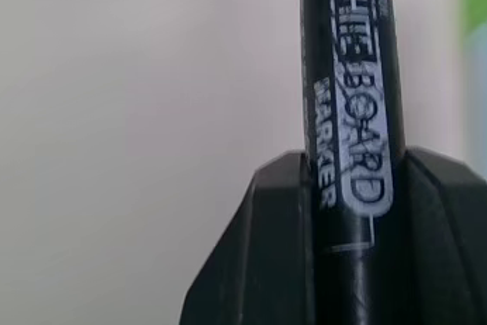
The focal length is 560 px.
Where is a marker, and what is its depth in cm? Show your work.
Position in the image: (348, 79)
Edge pixels: (303, 97), (399, 92)
Size in pixels = √((399 − 303)² + (97 − 92)²) = 96 px
Physical size ≈ 1.6 cm
Depth = focal length × physical size ÷ size in pixels = 560 × 1.6 ÷ 96 = 9.3 cm
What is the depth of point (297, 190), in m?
0.076
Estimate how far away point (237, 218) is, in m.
0.073
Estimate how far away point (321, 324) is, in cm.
7.8
